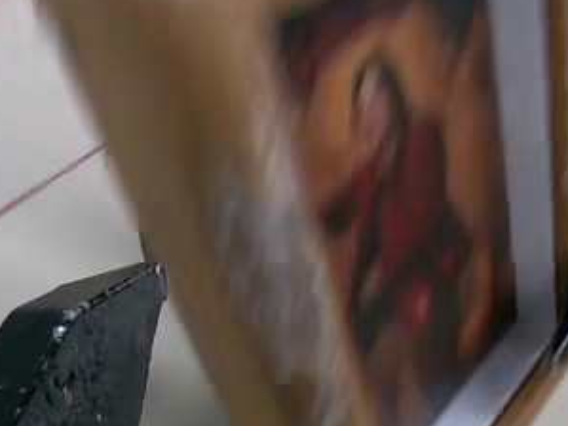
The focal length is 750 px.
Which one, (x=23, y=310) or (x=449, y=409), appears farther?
(x=449, y=409)

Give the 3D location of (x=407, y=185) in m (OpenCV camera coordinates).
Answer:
(0.026, -0.006, 0.155)

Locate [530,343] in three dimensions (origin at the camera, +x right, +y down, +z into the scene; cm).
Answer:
(6.7, 3.5, 19.8)

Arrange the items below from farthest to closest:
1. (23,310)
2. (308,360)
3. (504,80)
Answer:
(504,80)
(308,360)
(23,310)

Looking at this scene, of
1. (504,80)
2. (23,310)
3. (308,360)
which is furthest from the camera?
(504,80)

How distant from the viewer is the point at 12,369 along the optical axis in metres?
0.069

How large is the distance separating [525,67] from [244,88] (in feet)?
0.326

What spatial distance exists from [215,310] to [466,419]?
9.5cm

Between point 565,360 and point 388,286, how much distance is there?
7.4cm

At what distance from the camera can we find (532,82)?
175 millimetres

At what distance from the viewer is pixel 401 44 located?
0.465 ft

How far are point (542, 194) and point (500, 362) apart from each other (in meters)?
0.045

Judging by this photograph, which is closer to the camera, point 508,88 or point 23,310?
point 23,310

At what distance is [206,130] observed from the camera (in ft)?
0.318

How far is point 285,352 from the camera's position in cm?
11.5

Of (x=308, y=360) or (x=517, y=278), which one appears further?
(x=517, y=278)

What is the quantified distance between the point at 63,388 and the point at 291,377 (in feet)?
0.169

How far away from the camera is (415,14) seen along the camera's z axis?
14.2cm

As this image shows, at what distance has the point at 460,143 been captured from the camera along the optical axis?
0.544 feet

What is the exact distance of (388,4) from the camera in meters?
0.135

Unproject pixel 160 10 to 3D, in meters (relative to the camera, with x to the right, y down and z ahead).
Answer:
(-0.014, -0.024, 0.090)

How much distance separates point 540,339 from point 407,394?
5.2cm

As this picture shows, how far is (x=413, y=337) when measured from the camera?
16.7 cm
